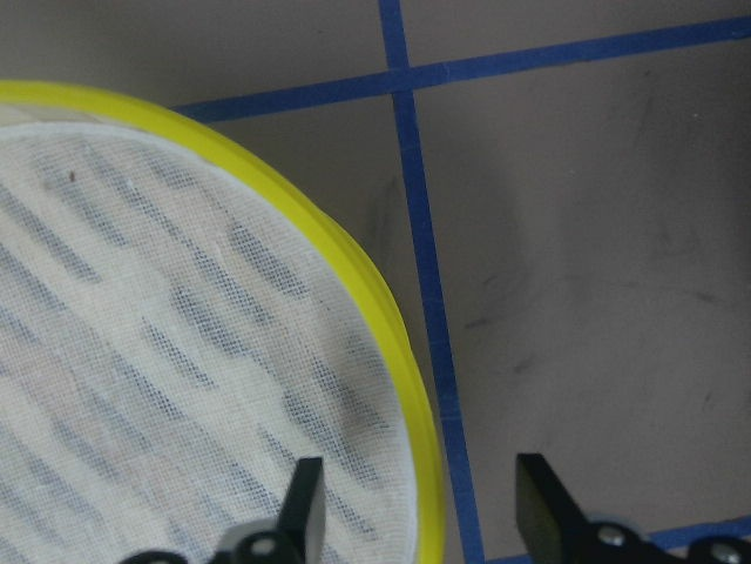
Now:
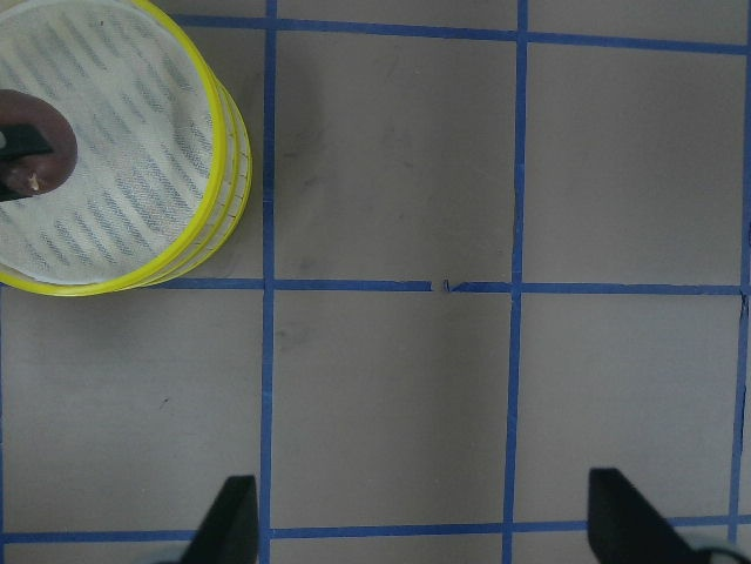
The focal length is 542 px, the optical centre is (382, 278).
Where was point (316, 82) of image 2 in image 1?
[504, 175]
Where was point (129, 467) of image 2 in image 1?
out of view
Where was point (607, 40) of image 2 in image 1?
out of view
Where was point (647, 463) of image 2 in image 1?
out of view
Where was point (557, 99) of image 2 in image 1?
out of view
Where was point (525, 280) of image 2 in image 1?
out of view
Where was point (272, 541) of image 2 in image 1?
out of view
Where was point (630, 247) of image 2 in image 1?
out of view
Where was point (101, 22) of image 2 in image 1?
[70, 175]
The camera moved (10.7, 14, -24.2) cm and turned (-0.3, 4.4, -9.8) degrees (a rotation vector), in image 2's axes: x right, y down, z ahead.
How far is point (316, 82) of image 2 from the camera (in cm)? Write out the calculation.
Same point in image 1: (504, 175)
Lens distortion: small
Corrected for the turn = (504, 175) rotated by (0.3, -4.4, 9.8) degrees = (477, 192)
Disparity in x = 477 − 316 = 161 px
Pixels from centre = 477 − 382 = 95 px
Depth = (focal length × move right − pixels from centre × move ahead) ÷ disparity = (542 × 10.7 − 95 × (-24.2)) ÷ 161 = (5799.4 − (-2299)) ÷ 161 = 8098.4 ÷ 161 = 50.3 cm
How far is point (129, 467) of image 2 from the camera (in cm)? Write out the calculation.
Same point in image 1: out of view, so can't triangulate
Depth ≈ 50.6 cm
